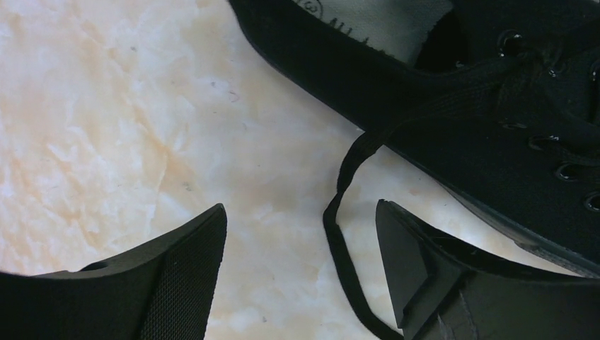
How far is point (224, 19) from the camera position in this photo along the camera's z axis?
0.533 ft

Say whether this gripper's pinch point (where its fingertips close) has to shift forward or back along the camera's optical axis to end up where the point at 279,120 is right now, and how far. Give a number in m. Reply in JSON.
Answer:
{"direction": "forward", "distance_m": 0.019}

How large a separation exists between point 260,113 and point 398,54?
0.078 m

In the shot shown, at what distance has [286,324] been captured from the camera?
199mm

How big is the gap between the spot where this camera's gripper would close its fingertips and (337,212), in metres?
0.030

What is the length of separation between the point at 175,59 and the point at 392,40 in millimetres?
119

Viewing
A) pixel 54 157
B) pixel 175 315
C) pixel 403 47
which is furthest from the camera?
pixel 54 157

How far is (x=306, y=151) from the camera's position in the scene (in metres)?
0.169

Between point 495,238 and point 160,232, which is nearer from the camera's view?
point 495,238

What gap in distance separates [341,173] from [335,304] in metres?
0.083

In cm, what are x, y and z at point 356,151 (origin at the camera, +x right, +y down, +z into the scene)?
(2.6, -1.0, 15.6)

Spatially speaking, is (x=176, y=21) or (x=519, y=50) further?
(x=176, y=21)

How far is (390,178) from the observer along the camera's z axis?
0.161 m

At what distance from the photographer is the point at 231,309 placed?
20.7 centimetres

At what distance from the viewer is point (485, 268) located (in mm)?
80

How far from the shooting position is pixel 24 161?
8.71 inches

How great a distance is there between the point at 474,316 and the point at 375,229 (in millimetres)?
108

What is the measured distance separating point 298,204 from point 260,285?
0.064 meters

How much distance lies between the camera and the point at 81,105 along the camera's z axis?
198 millimetres

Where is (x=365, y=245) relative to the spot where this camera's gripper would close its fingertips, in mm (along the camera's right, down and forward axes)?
(34, 23, 24)

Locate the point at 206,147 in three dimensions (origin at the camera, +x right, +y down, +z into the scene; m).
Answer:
(-0.059, -0.013, 0.183)

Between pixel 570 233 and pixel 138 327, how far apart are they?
0.480ft

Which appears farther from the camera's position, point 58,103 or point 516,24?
point 58,103

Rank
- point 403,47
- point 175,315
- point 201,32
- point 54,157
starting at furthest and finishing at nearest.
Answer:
point 54,157
point 201,32
point 403,47
point 175,315

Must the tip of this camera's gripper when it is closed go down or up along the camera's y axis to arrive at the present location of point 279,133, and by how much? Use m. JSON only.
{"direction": "up", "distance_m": 0.040}

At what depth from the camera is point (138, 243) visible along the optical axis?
0.699 feet

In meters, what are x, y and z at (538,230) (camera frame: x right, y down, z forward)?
(0.091, 0.024, 0.119)
